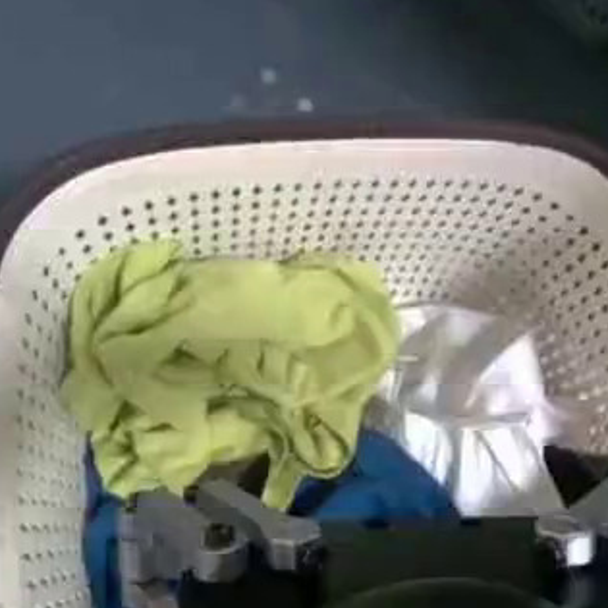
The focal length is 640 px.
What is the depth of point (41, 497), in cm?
32.3
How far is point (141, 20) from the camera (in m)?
0.657
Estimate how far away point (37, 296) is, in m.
0.340
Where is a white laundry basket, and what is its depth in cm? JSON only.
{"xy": [506, 224], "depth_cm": 45.3}
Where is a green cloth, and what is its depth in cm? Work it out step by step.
Pixel: (232, 352)
Edges: (70, 362), (376, 387)
Size in the image = sqrt((376 - 70)^2 + (387 - 362)^2) = 307 px
Real size ≈ 20.0 cm
Depth = focal length * real size / size in the image = 640 * 20.0 / 307 = 41.7 cm
